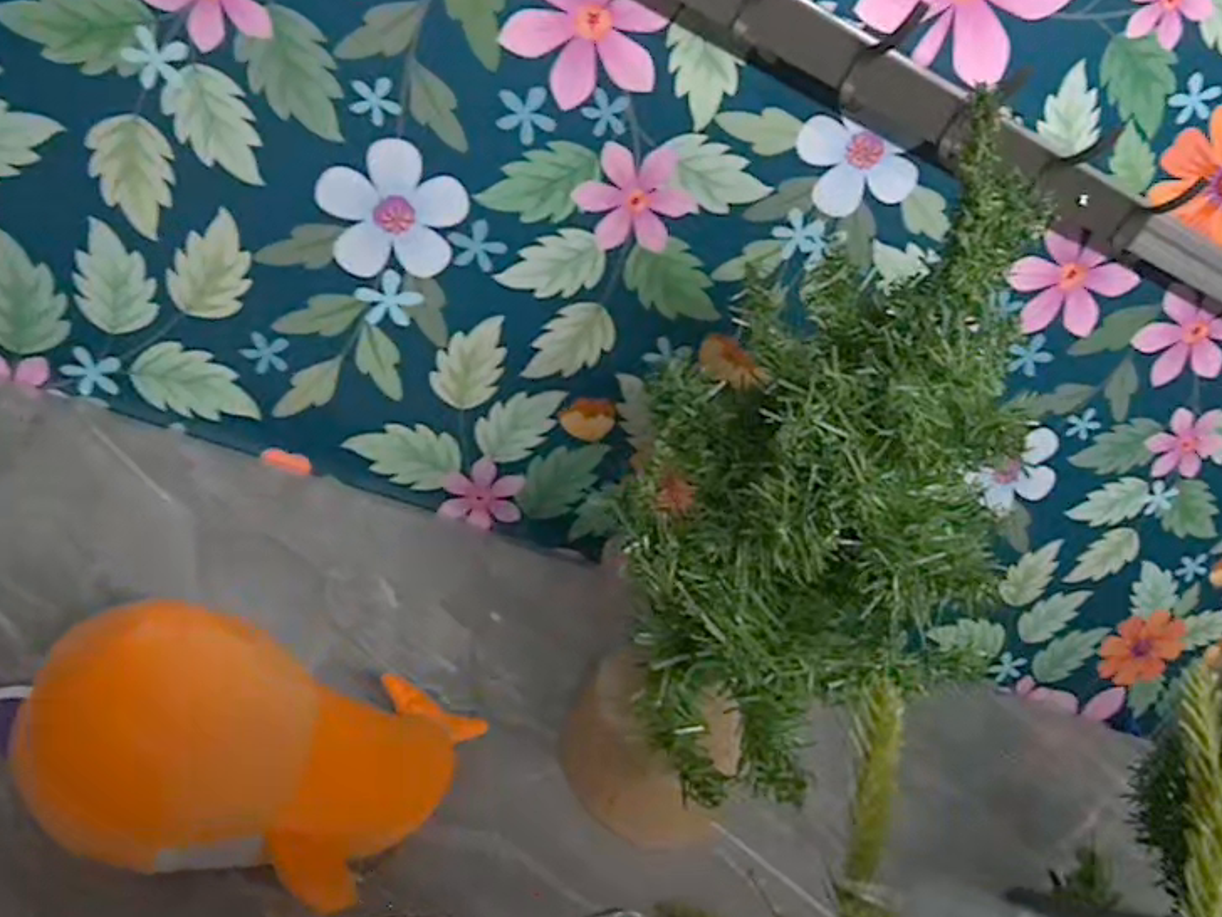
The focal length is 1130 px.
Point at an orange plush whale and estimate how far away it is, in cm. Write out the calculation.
Pixel: (188, 756)
Edges: (31, 690), (414, 829)
Span in the image = sqrt((414 - 31)^2 + (829 - 690)^2) = 407 px
Real span: about 17.4 cm
Distance from the camera = focal length * real span / span in the image = 1130 * 17.4 / 407 = 48.3 cm
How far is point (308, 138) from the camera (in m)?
0.65
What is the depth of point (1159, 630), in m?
1.04
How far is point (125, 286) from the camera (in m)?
0.67
